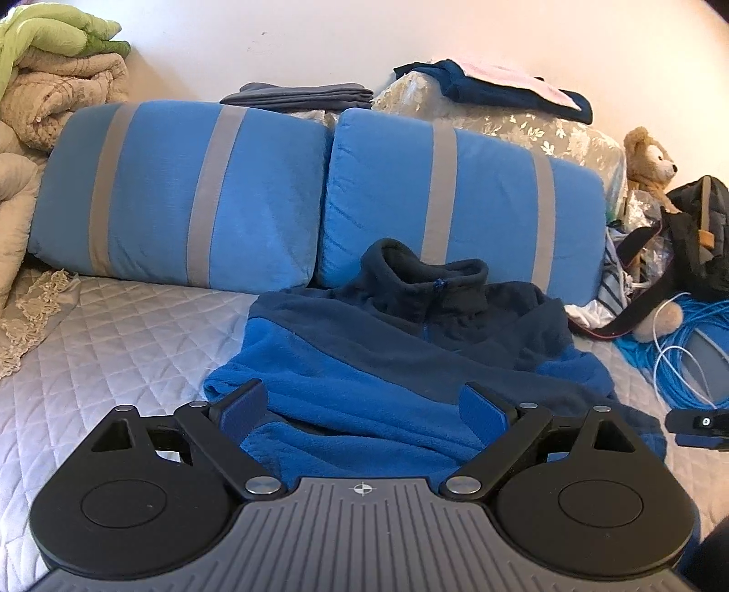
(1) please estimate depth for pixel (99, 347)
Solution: Maybe 34.6 cm.
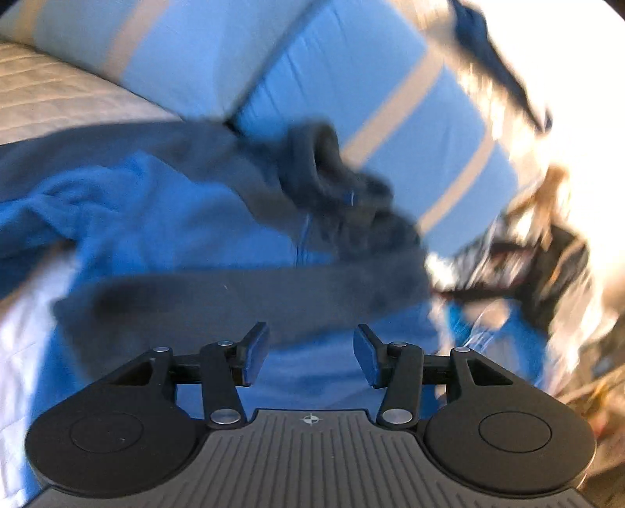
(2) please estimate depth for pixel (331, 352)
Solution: Maybe 30.9 cm.
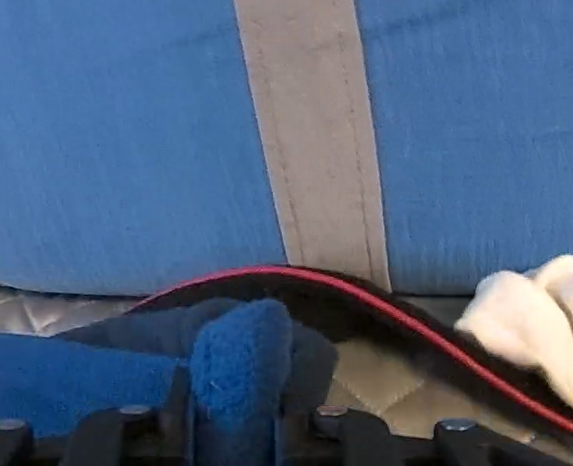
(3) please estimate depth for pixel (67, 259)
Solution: Maybe 26.9 cm.
